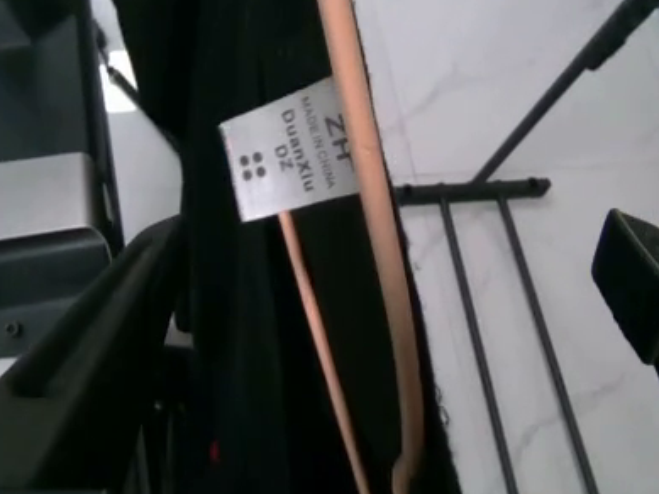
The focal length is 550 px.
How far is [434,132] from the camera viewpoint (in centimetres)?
123.9

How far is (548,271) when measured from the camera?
1179 millimetres

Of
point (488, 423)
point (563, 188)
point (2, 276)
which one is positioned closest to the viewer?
point (2, 276)

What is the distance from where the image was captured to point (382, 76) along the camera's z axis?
125.8 centimetres

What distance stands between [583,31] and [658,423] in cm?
101.8

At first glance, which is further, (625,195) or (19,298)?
(625,195)

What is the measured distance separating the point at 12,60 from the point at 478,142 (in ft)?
3.499

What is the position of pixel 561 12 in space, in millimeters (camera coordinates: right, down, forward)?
(637, -644, 1464)

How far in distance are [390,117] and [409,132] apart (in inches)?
2.12

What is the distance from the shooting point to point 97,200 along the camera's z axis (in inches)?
12.92

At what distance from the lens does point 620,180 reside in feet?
4.268

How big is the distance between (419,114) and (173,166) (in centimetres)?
55.6

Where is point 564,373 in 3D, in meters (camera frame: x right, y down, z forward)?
(0.484, 0.258, 1.106)

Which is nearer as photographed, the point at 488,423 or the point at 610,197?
the point at 488,423

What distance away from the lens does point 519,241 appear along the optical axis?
46.42 inches

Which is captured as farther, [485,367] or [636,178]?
[636,178]

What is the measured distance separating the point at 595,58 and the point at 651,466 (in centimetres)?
82.3

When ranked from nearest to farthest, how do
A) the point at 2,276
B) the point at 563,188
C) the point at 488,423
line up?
the point at 2,276 → the point at 488,423 → the point at 563,188

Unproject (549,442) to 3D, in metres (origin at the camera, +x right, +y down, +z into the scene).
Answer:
(0.433, 0.383, 1.058)

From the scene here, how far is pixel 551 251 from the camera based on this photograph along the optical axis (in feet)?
3.928

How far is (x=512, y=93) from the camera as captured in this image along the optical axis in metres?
1.331

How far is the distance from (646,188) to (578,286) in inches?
13.78

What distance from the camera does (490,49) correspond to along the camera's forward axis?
1.364 metres
